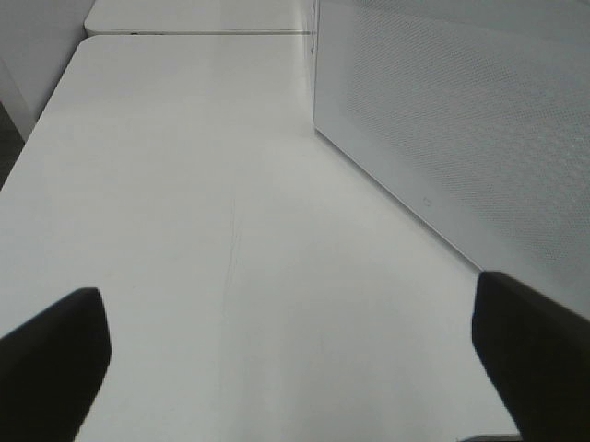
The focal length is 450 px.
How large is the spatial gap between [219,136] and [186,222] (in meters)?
0.135

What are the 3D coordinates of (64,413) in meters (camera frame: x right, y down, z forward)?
(-0.050, 0.046, 0.100)

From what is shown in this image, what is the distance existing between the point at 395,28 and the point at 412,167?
5.02 inches

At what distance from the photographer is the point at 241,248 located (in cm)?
44.1

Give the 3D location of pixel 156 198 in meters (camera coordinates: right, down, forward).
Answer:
(-0.145, -0.003, 0.483)

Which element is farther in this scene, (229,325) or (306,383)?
(229,325)

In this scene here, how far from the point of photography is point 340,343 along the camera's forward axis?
0.377 metres

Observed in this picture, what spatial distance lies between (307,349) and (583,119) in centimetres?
25.6

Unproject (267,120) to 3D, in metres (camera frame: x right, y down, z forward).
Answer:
(-0.032, -0.102, 0.571)

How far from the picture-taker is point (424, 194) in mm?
436

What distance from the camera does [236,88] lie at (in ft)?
2.019

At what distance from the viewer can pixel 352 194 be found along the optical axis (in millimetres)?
487

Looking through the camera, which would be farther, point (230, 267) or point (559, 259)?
point (230, 267)

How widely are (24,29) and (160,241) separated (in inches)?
13.15

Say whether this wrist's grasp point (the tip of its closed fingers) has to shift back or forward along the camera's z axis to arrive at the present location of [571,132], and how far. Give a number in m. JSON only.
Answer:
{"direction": "forward", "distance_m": 0.169}

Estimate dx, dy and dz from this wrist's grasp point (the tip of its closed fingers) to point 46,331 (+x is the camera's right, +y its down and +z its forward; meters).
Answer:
(-0.050, -0.005, -0.027)

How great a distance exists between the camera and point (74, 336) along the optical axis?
10.4cm

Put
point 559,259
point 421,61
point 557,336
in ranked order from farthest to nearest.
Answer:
point 421,61
point 559,259
point 557,336

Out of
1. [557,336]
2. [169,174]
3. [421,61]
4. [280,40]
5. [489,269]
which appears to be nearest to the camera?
[557,336]

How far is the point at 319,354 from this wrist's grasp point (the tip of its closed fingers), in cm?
26.8

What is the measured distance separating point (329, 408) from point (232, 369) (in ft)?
0.264

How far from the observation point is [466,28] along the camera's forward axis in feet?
1.050

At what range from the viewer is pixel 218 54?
671 millimetres

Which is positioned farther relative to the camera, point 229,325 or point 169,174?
point 169,174

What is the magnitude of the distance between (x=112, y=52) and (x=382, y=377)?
583mm

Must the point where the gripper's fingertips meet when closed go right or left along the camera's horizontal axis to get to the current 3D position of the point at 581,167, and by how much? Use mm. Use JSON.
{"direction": "right", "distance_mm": 184}

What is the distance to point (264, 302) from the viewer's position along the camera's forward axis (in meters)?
0.402
